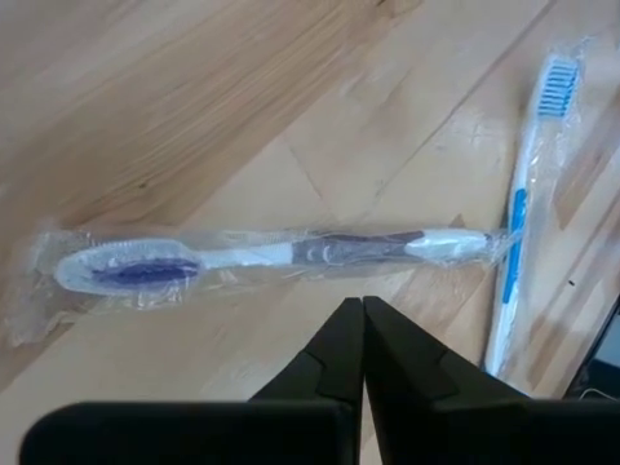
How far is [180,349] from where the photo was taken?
125 mm

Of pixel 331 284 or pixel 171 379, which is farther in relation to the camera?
pixel 331 284

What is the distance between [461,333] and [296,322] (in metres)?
0.110

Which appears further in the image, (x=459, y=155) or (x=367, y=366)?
(x=459, y=155)

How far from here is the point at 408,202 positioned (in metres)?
0.170

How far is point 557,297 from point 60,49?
11.90 inches

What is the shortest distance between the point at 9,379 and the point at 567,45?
277mm

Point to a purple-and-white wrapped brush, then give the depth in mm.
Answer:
(260, 252), 129 mm

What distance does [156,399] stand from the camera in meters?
0.124

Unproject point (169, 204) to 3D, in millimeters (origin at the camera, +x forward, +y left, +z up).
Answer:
(115, 38, 7)

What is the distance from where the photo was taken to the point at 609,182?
291 millimetres

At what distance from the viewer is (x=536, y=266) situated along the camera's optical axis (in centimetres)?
25.0

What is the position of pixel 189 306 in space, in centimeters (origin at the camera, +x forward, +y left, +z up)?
(12.4, 3.5, -2.2)

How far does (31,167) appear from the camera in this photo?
95 mm

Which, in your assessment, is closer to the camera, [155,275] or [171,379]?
[155,275]

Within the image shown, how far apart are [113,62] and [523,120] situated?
0.188m

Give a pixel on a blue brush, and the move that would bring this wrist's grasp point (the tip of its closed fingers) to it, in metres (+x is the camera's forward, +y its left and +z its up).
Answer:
(516,230), offset (0.103, -0.092, 0.021)

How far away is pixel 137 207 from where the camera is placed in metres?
0.110

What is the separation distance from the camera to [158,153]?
0.110 m
